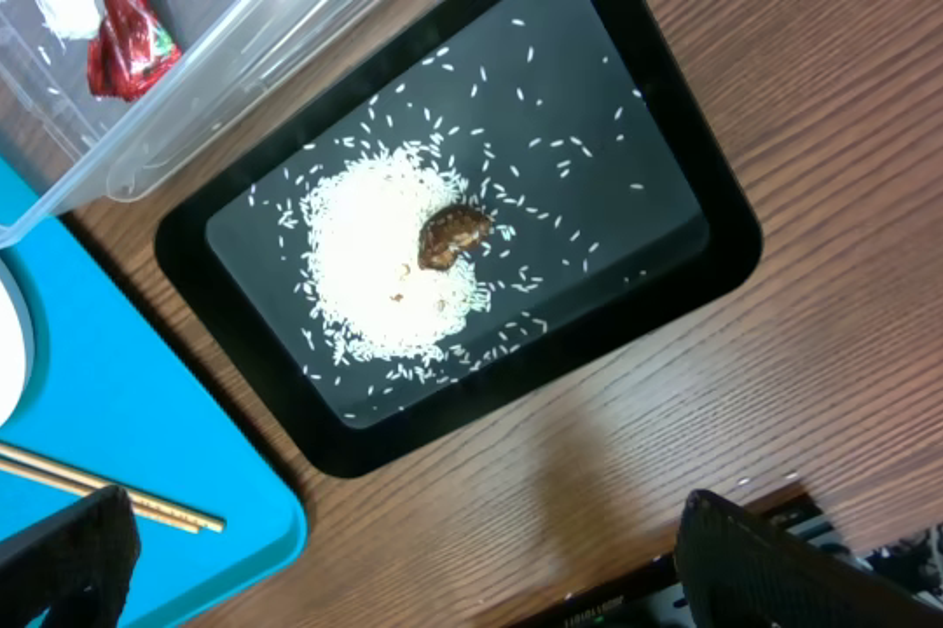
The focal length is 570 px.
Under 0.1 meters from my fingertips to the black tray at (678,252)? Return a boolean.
False
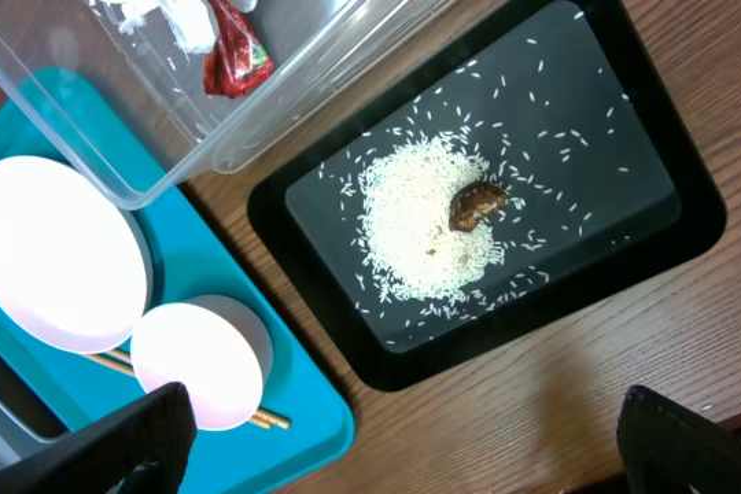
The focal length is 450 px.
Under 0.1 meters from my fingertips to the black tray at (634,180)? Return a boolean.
False
